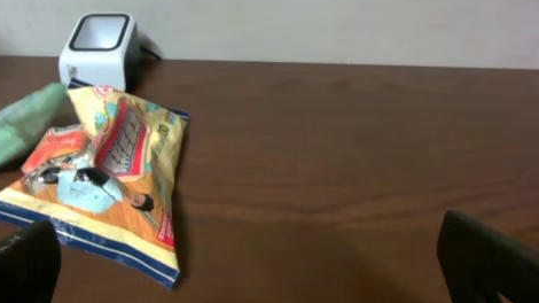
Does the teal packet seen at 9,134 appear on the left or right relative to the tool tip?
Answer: left
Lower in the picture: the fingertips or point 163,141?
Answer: the fingertips
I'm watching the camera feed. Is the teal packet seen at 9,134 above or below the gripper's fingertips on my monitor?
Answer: above
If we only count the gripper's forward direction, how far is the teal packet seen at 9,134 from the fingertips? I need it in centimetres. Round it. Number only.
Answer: 24
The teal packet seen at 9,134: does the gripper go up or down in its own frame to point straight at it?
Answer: down
